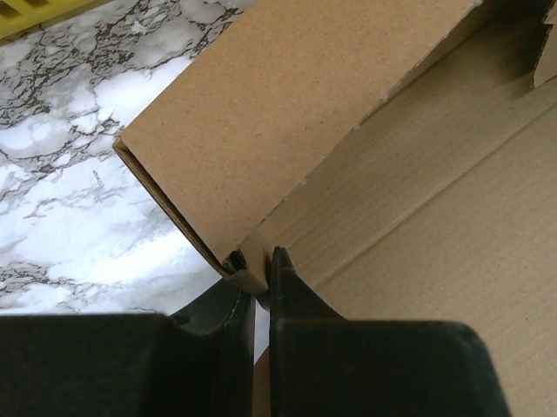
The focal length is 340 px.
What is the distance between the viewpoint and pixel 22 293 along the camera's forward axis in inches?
7.19

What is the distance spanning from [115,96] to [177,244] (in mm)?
90

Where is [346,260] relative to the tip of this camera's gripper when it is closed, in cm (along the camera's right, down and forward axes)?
(3.7, 0.3, 0.8)

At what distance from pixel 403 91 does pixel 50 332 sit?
17.0 centimetres

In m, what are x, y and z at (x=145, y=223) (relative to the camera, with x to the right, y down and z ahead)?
(-0.074, 0.006, 0.187)

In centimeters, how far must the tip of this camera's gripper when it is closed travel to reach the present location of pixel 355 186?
5.3

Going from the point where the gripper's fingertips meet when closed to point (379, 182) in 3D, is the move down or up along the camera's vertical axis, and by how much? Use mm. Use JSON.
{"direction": "up", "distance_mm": 33}

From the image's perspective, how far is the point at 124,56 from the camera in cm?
19.0

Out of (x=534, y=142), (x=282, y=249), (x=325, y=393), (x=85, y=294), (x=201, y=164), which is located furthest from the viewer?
(x=85, y=294)

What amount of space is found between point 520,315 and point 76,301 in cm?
22.0

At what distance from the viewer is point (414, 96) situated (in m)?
0.164

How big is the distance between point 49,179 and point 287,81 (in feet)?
0.538

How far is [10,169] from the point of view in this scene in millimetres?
185

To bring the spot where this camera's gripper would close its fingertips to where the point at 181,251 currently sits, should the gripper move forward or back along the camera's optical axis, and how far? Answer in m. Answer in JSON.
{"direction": "forward", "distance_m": 0.039}

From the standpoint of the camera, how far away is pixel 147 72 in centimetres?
19.0

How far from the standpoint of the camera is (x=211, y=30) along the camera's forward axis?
193 mm

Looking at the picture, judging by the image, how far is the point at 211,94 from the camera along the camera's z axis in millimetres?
87

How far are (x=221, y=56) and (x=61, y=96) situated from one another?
14.7 cm

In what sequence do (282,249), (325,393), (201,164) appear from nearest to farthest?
(325,393), (201,164), (282,249)

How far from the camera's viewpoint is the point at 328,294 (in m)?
0.156

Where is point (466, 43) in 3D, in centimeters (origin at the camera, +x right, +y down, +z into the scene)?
(9.1, -8.3, 16.6)

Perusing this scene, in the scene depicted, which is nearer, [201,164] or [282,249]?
[201,164]

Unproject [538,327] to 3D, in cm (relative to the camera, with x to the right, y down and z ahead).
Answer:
(11.3, 5.0, 14.7)

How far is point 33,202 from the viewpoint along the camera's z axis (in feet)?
0.606

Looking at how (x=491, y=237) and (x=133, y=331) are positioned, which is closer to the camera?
(x=133, y=331)

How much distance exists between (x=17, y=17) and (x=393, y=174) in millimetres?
200
